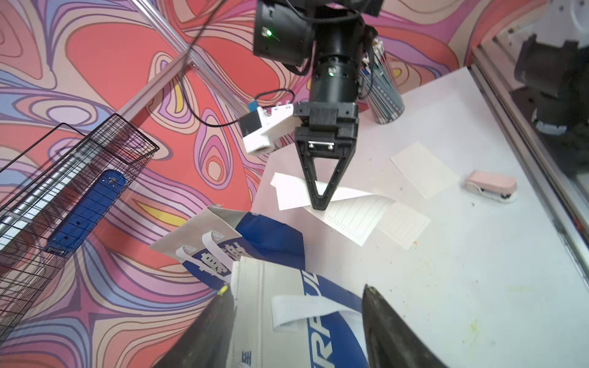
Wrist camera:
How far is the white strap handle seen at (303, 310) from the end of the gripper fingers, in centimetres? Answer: 14.9
